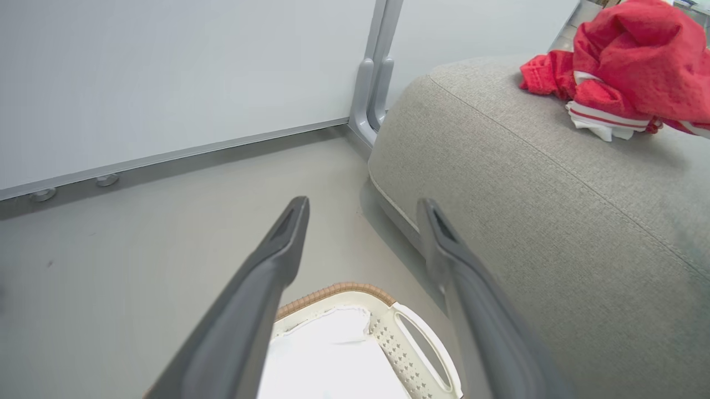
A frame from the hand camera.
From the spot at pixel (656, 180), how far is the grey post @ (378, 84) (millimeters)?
573
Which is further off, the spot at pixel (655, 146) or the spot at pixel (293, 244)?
spot at pixel (655, 146)
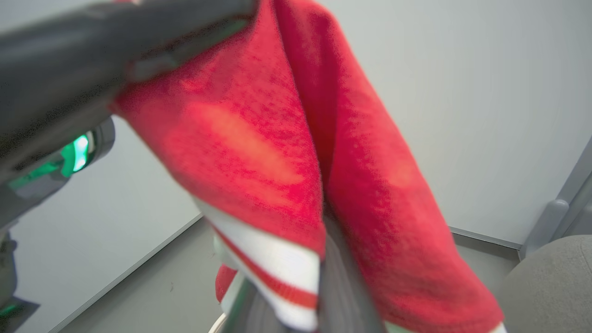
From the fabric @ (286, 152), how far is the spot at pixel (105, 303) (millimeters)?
831
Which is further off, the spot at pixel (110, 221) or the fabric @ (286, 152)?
spot at pixel (110, 221)
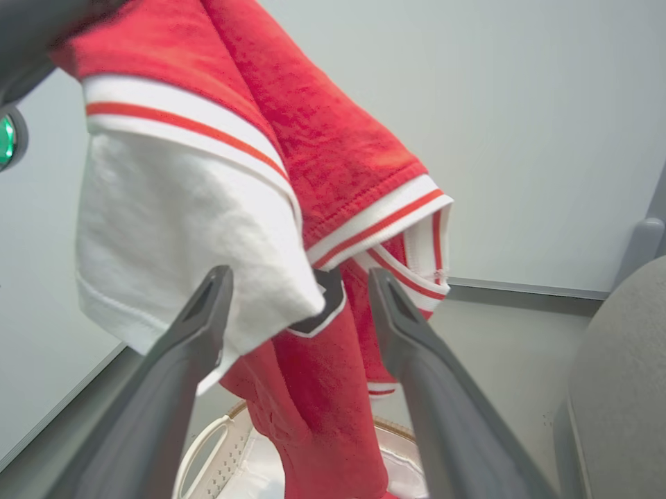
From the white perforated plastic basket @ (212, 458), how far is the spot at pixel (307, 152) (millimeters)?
450
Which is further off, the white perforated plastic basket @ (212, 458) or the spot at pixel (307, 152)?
white perforated plastic basket @ (212, 458)
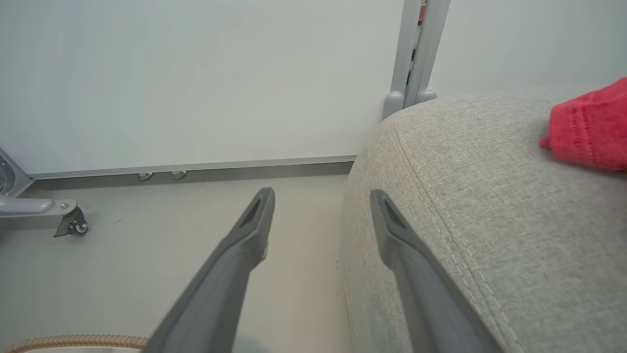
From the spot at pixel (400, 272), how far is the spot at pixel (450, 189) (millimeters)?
100
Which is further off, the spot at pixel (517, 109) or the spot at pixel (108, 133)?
spot at pixel (108, 133)
